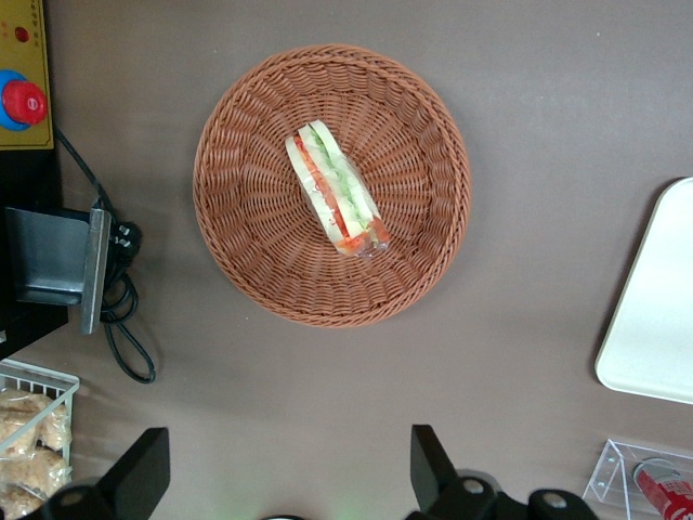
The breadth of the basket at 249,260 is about 28.9 cm.
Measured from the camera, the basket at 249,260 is 49.0 cm away.
